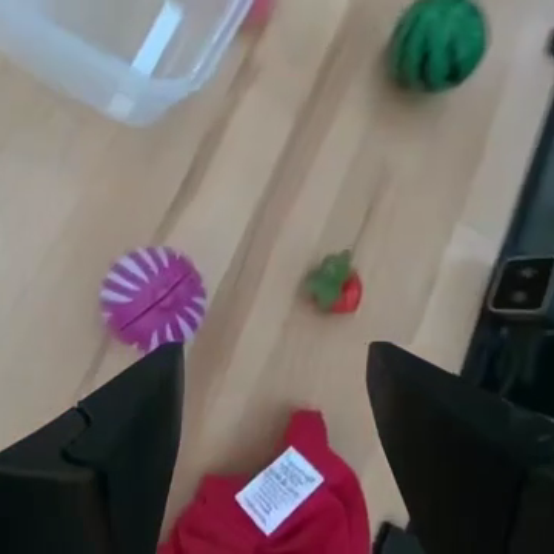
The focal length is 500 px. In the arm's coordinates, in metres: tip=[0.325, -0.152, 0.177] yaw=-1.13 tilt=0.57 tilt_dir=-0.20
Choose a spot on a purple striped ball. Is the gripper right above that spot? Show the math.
Purple striped ball: at (153, 296)
Going straight down, the gripper lands at: (136, 346)
Offset right in the image ≈ 0.002 m
Offset up in the image ≈ 0.027 m
Image right, in the arm's axes = (cos(yaw), sin(yaw)) = (cos(-1.13), sin(-1.13)) = (0.427, -0.904)
Image up, in the arm's axes = (-sin(yaw), cos(yaw)) = (0.904, 0.427)
Move = offset right * image right + offset up * image up = 0.002 * (0.427, -0.904) + 0.027 * (0.904, 0.427) = (0.025, 0.010) m
Target = tip + move = (0.325, -0.152) + (0.025, 0.010) = (0.350, -0.142) m
Length of the move = sqrt(0.025^2 + 0.010^2) = 0.027 m
Lined up (within 0.02 m)? 0.027 >= 0.02, so no
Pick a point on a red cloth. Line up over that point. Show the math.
Red cloth: at (276, 493)
Going straight down, the gripper lands at: (136, 346)
Offset right in the image ≈ 0.066 m
Offset up in the image ≈ -0.075 m
Image right, in the arm's axes = (cos(yaw), sin(yaw)) = (cos(-1.13), sin(-1.13)) = (0.427, -0.904)
Image up, in the arm's axes = (-sin(yaw), cos(yaw)) = (0.904, 0.427)
Move = offset right * image right + offset up * image up = 0.066 * (0.427, -0.904) + (-0.075) * (0.904, 0.427) = (-0.040, -0.092) m
Target = tip + move = (0.325, -0.152) + (-0.040, -0.092) = (0.285, -0.244) m
Length of the move = sqrt((-0.040)^2 + (-0.092)^2) = 0.100 m
Lined up already (within 0.02 m)? 0.100 >= 0.02, so no
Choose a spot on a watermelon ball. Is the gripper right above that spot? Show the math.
Watermelon ball: at (437, 37)
Going straight down, the gripper lands at: (136, 346)
Offset right in the image ≈ 0.171 m
Offset up in the image ≈ 0.189 m
Image right, in the arm's axes = (cos(yaw), sin(yaw)) = (cos(-1.13), sin(-1.13)) = (0.427, -0.904)
Image up, in the arm's axes = (-sin(yaw), cos(yaw)) = (0.904, 0.427)
Move = offset right * image right + offset up * image up = 0.171 * (0.427, -0.904) + 0.189 * (0.904, 0.427) = (0.244, -0.074) m
Target = tip + move = (0.325, -0.152) + (0.244, -0.074) = (0.569, -0.226) m
Length of the move = sqrt(0.244^2 + (-0.074)^2) = 0.255 m
Lined up (within 0.02 m)? 0.255 >= 0.02, so no
